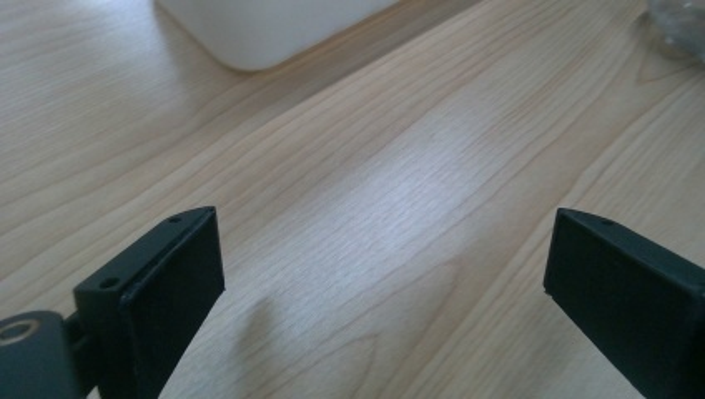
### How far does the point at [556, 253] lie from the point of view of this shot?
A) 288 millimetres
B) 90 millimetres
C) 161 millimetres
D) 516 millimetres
B

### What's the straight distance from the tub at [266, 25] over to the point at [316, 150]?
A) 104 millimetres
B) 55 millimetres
B

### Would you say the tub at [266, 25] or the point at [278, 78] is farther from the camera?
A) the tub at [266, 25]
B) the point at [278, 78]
B

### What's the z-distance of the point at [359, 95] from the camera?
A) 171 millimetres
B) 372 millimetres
A

